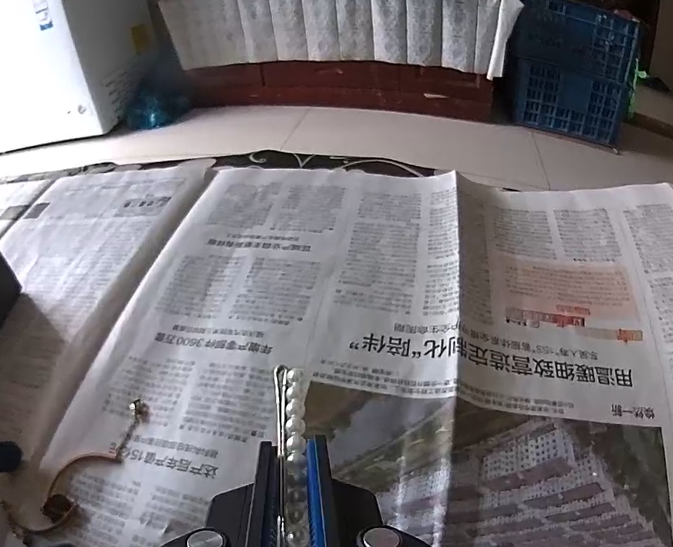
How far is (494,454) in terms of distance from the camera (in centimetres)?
17.3

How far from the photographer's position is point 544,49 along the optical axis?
1.238m

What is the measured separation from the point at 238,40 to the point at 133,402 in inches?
61.15

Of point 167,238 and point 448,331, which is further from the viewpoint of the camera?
point 167,238

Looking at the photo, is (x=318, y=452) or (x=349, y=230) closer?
(x=318, y=452)

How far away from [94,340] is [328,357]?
13.4 centimetres

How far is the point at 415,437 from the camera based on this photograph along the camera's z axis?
0.179 meters

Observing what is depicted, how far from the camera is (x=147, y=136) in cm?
151.4

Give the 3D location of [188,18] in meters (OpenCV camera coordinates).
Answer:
(-0.504, -0.956, 1.382)

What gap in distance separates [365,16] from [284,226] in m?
1.286

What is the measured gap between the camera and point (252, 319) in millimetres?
232

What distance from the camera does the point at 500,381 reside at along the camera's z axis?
200 mm

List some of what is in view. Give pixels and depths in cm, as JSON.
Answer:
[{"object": "pearl clip", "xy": [294, 425], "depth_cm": 13.0}, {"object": "newspaper", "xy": [513, 273], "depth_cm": 25.6}]

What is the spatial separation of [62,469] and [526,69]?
158.9 cm

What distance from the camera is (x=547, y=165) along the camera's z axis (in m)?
1.256

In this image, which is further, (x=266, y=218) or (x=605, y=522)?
(x=266, y=218)

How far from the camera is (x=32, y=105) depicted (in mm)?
1460

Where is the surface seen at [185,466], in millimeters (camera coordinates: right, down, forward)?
(-65, 82, 171)
